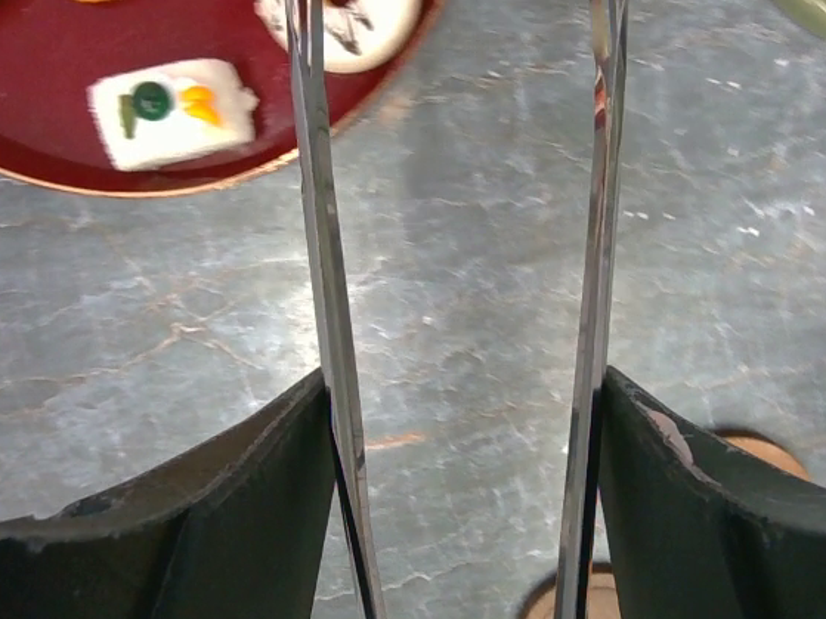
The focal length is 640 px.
If the image centre were the origin and the x-axis pointed right, would the white cream cake's x value be negative or positive? -> negative
Suppose the white cream cake moved straight down the image without any sideways drift. Would it end up in the left half of the frame? -> yes
